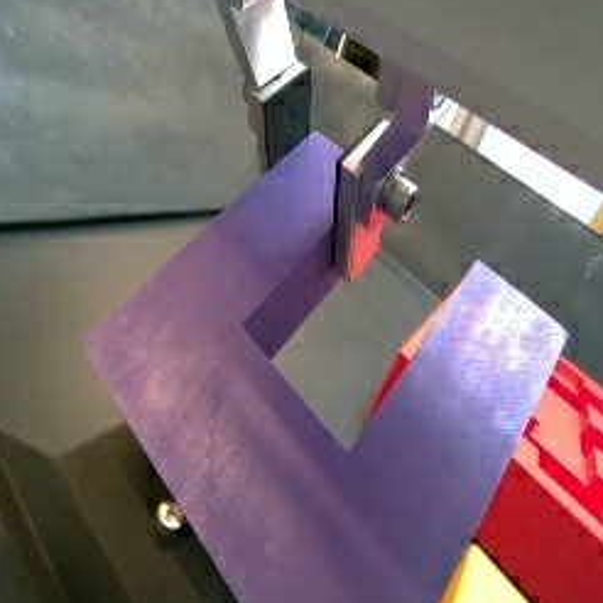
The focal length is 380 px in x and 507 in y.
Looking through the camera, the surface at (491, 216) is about 50 centimeters away.
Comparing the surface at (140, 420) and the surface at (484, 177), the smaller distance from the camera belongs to the surface at (140, 420).
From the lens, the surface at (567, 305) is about 46 centimeters away.
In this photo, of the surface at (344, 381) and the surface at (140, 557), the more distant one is the surface at (344, 381).
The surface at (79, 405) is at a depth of 19 centimeters.
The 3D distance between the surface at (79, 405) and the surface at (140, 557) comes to 7 centimeters.
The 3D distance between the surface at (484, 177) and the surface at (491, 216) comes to 4 centimeters.
